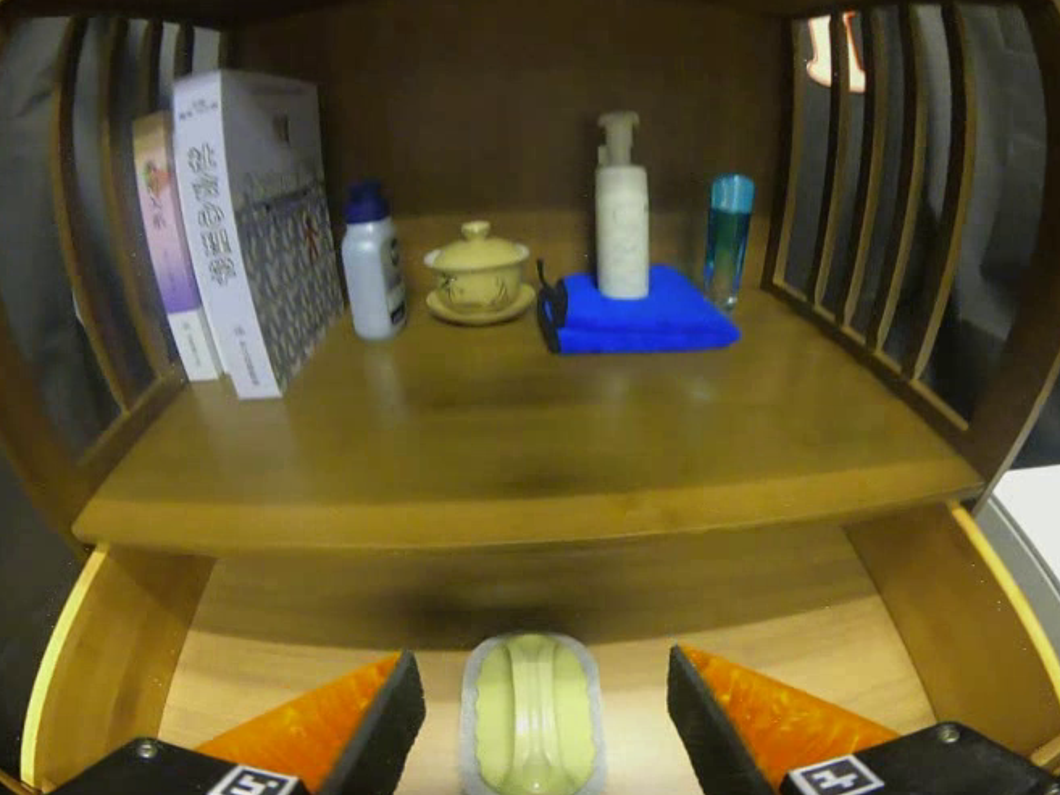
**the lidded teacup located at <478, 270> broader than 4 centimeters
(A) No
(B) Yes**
(B)

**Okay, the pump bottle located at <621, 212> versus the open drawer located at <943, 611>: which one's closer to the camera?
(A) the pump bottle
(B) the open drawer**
(B)

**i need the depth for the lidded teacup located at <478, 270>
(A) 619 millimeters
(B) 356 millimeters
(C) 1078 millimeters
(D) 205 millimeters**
(B)

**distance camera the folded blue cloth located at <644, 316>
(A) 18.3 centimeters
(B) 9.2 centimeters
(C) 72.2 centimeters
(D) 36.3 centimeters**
(D)

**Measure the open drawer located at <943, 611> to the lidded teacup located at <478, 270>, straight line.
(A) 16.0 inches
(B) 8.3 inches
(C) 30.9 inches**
(A)

